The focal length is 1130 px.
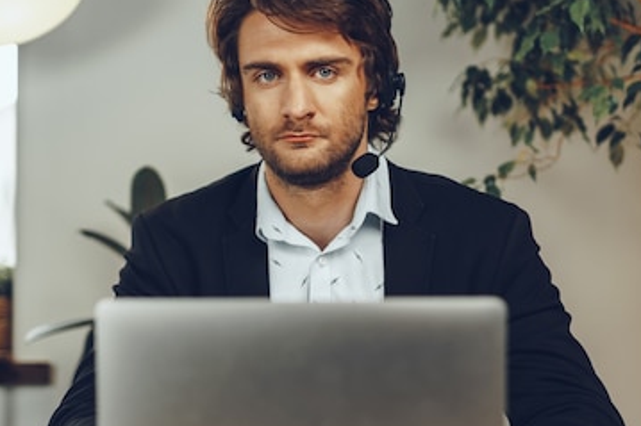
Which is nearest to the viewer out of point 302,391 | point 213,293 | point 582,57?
point 302,391

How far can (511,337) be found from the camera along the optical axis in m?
1.61

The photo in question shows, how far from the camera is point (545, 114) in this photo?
2.88 meters

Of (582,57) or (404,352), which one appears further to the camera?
(582,57)

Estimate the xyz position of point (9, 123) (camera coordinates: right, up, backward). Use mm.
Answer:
(-858, 246, -3155)

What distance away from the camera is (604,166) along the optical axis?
9.74 feet

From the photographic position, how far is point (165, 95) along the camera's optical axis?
2999 mm

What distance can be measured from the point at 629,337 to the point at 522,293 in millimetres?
1344

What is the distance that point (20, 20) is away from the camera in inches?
105

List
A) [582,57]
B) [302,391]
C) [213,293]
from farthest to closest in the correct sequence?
1. [582,57]
2. [213,293]
3. [302,391]

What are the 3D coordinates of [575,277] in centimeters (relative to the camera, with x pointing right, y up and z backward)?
(67, -17, -296)

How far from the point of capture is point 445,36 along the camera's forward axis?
274 centimetres

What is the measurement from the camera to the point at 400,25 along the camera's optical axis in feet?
9.82

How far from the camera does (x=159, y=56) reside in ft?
9.86

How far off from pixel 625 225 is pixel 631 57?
43 centimetres

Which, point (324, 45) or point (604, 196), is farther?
point (604, 196)

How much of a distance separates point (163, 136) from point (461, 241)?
1.39m

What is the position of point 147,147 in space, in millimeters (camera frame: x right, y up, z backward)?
(-454, 173, -2992)

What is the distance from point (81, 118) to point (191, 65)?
0.32m

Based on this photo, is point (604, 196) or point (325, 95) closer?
point (325, 95)

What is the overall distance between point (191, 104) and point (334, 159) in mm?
1226

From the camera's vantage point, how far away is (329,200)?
189 cm

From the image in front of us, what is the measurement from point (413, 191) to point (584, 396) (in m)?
0.53
